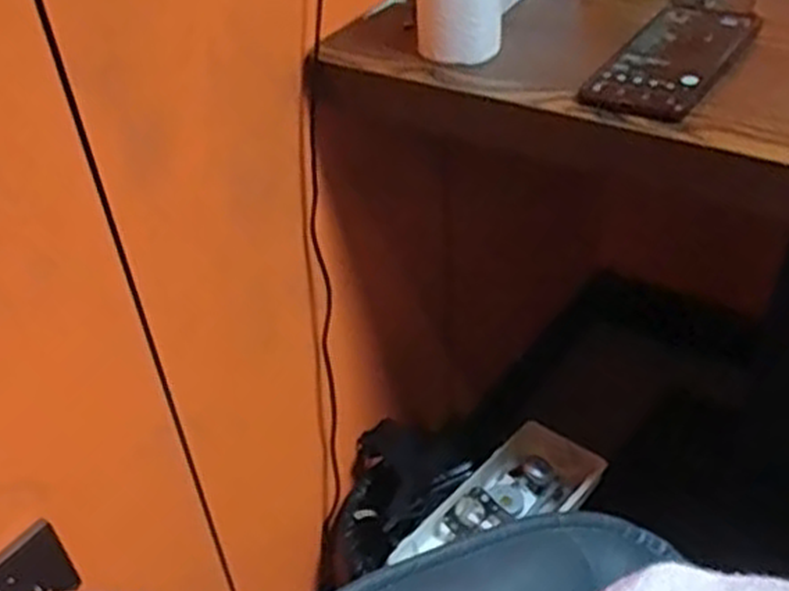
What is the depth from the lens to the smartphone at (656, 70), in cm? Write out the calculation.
Opposite edges: (577, 100), (759, 19)
True span across the view ≈ 14.0 cm
Apparent span = √((759 − 577)² + (100 − 19)²) = 199 px
Focal length ≈ 870 px
Distance from the camera = focal length × true span ÷ apparent span = 870 × 14.0 ÷ 199 = 61.2 cm
